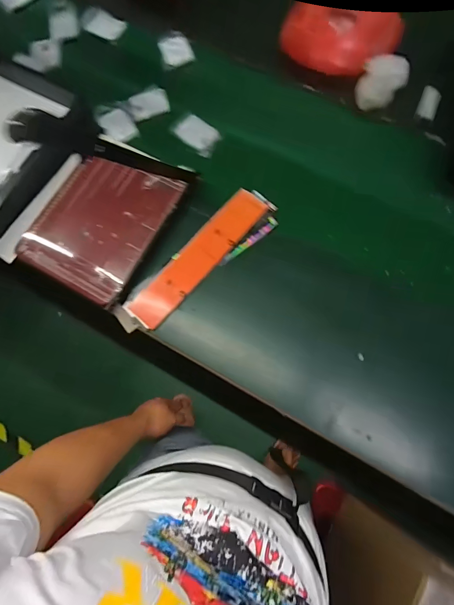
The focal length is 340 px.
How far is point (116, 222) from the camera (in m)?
0.724
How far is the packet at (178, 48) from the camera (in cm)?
91.2
